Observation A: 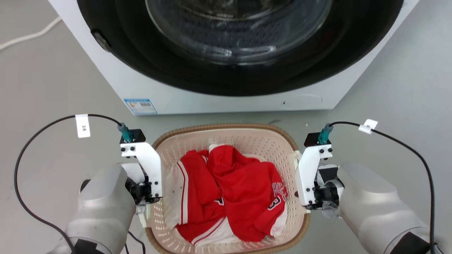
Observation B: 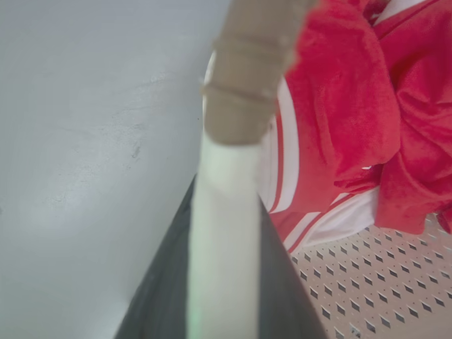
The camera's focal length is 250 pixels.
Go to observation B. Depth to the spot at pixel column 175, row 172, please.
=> 37.2 centimetres
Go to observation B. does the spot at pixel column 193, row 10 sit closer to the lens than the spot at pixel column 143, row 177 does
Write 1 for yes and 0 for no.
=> 1
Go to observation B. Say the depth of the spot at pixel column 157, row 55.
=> 30.7 centimetres
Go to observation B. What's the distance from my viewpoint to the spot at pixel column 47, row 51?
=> 28.8 centimetres
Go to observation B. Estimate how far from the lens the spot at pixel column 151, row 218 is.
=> 39.1 centimetres
